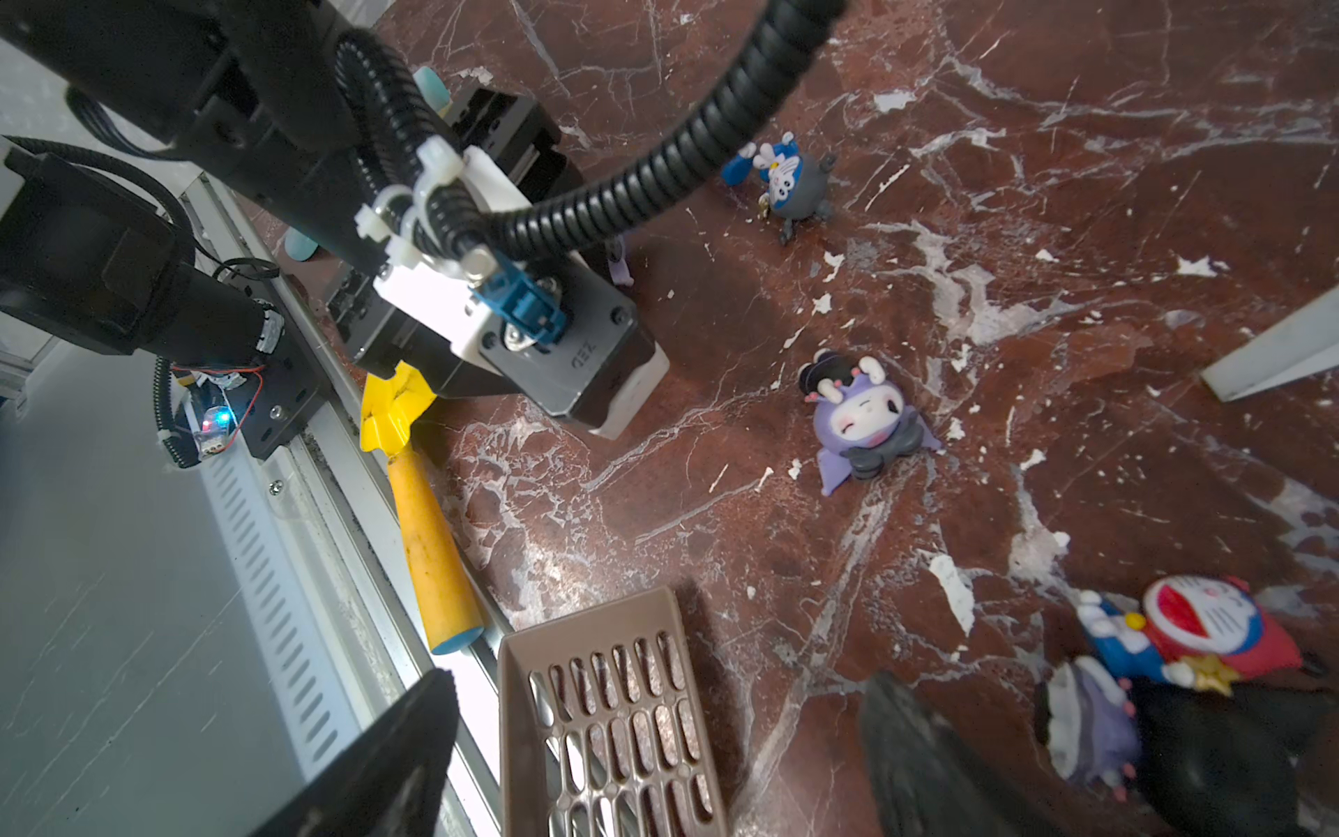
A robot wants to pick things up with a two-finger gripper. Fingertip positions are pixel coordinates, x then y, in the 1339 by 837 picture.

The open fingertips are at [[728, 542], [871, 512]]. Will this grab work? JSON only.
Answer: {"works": false, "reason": "misses"}

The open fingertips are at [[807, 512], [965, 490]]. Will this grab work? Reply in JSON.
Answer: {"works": false, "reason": "slips"}

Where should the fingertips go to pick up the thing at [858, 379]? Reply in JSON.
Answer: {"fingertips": [[787, 429], [930, 394]]}

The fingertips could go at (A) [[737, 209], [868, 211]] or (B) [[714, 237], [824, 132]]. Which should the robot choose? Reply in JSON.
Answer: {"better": "A", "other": "slips"}

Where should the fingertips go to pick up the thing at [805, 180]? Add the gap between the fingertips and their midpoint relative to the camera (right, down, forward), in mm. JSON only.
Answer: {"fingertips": [[752, 217], [853, 199]], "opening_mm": 52, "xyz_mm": [80, -107, 252]}

